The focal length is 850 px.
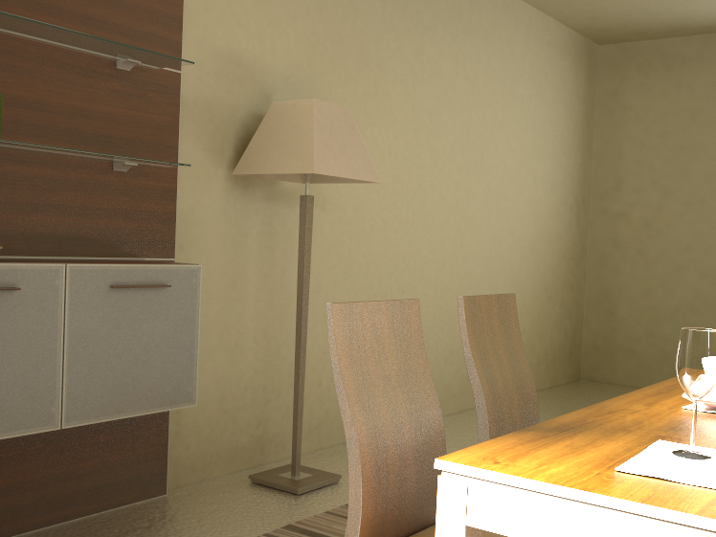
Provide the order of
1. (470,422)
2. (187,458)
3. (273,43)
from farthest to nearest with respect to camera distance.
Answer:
(470,422) → (273,43) → (187,458)

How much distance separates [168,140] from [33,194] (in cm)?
69

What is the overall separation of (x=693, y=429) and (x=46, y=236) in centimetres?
250

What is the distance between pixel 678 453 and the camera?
1526 millimetres

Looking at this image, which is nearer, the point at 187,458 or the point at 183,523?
the point at 183,523

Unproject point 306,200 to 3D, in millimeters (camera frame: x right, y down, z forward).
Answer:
(-238, -316, 3962)

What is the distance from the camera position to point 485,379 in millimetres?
2338

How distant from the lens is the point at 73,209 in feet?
10.9

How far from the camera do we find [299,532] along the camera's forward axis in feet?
10.9

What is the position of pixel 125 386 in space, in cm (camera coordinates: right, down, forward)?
(-85, 43, 313)

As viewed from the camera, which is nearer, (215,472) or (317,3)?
(215,472)

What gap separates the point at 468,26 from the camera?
224 inches

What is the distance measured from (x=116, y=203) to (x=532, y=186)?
3928mm

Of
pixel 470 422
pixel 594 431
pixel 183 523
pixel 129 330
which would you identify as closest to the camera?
pixel 594 431

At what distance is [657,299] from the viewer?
7.19 meters

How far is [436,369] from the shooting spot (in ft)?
18.4

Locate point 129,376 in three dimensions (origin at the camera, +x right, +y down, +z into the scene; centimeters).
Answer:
(-84, 40, 314)

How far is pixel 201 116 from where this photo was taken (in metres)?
3.86

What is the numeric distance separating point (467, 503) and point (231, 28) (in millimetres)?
3074

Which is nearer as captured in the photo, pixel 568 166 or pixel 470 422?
pixel 470 422

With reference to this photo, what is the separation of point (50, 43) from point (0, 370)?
4.07 feet

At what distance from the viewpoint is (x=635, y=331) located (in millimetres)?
7301

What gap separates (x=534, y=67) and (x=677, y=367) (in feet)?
17.5
